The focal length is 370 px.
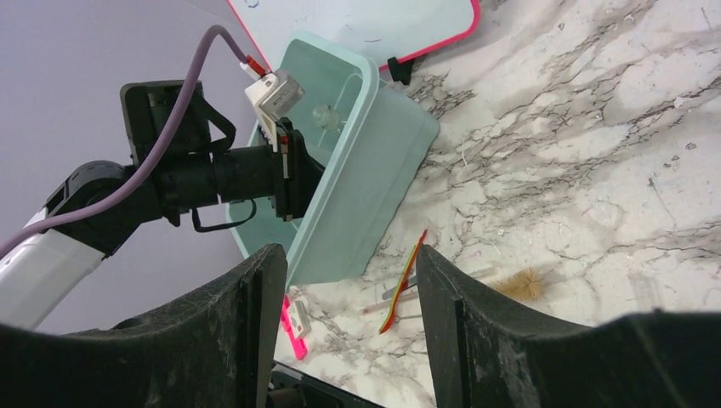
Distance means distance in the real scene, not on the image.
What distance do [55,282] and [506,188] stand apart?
0.424 m

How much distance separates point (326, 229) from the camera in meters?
0.412

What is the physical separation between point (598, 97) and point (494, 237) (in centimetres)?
16.0

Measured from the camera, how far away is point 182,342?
65mm

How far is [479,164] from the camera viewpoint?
408 millimetres

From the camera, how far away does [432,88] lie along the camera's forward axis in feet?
1.561

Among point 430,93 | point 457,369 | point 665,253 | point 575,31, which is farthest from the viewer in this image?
point 430,93

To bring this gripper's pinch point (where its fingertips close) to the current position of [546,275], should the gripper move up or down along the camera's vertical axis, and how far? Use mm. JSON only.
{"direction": "down", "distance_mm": 46}

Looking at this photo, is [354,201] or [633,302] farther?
[354,201]

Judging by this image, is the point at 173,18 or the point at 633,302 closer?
the point at 633,302

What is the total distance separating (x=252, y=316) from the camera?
0.338 feet

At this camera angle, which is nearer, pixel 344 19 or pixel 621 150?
pixel 621 150

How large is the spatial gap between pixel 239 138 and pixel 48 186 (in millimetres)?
362

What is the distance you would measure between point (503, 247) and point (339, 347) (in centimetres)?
29.4

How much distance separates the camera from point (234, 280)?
0.102 meters

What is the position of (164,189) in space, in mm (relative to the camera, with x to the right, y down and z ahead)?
(-180, -16, 334)

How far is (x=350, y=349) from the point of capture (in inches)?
20.61

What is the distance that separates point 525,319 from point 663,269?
0.283 metres

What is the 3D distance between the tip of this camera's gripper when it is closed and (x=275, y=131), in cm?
24.6

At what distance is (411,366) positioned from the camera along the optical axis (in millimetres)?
440

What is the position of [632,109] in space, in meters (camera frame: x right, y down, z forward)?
(0.226, -0.081, 0.306)

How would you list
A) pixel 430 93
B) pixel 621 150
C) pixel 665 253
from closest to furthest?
1. pixel 665 253
2. pixel 621 150
3. pixel 430 93

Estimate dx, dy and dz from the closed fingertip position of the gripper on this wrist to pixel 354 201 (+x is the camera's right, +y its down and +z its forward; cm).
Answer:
(-0.3, -2.4, 27.0)

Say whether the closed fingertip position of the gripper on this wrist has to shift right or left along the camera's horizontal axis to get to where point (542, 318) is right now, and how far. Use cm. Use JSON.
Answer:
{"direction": "right", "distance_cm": 4.2}

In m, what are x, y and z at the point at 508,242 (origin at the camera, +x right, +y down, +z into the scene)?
(0.148, 0.037, 0.371)

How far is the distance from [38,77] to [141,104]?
49.7 cm

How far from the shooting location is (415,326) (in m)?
0.443
